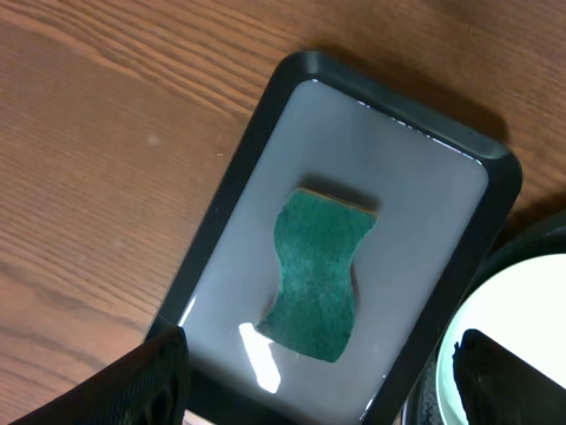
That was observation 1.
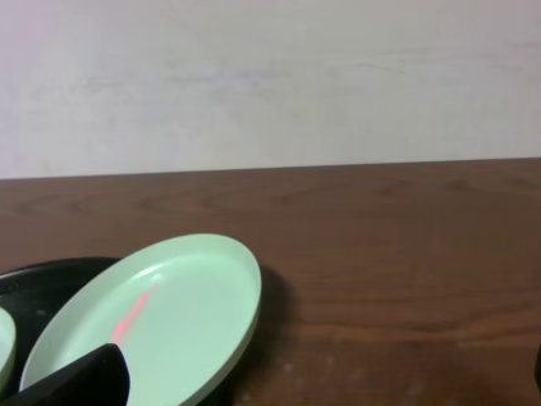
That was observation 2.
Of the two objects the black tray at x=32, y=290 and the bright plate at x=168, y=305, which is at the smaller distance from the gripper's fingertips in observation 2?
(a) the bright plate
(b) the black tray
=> a
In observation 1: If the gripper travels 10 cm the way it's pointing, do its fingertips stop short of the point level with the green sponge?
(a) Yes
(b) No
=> a
